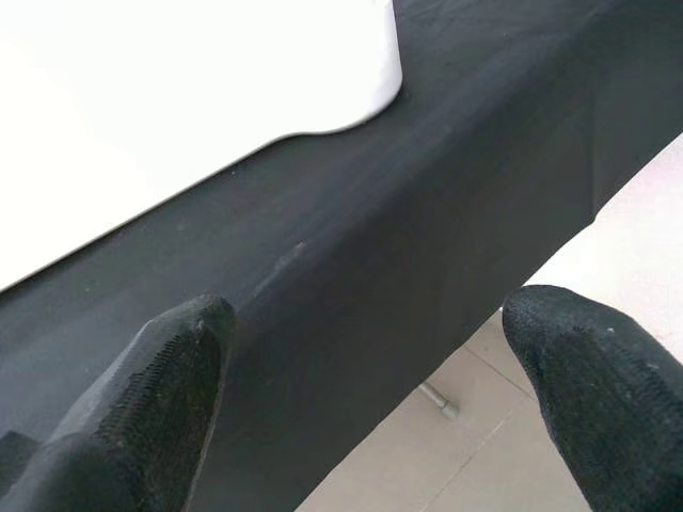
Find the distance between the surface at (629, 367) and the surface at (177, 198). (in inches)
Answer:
Approximately 6.9in.
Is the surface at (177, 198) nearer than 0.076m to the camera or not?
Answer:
No
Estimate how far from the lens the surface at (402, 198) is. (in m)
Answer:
Maybe 0.161m.
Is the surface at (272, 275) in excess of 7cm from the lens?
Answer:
Yes
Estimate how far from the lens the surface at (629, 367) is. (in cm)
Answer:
It's about 6.5cm away.
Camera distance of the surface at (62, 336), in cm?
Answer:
It's 15.4cm away.
